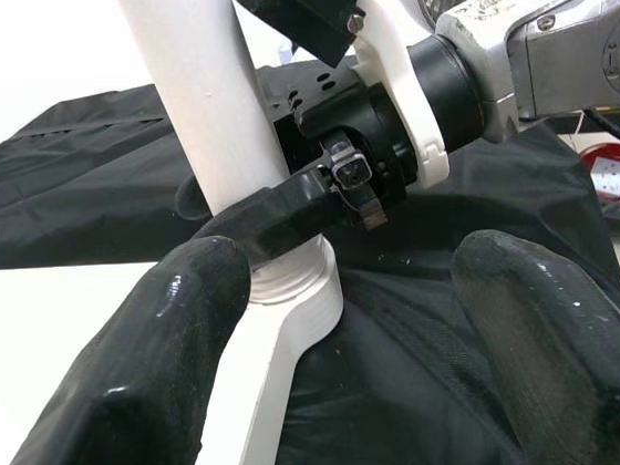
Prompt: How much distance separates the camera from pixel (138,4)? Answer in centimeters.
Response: 14.6 centimeters

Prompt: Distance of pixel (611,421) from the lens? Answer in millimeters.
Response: 55 millimeters

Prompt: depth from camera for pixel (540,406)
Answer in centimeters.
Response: 6.9 centimeters

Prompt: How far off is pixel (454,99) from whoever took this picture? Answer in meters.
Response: 0.171 meters

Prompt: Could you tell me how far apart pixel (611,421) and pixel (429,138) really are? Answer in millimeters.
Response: 121 millimeters

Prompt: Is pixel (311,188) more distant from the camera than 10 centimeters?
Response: yes

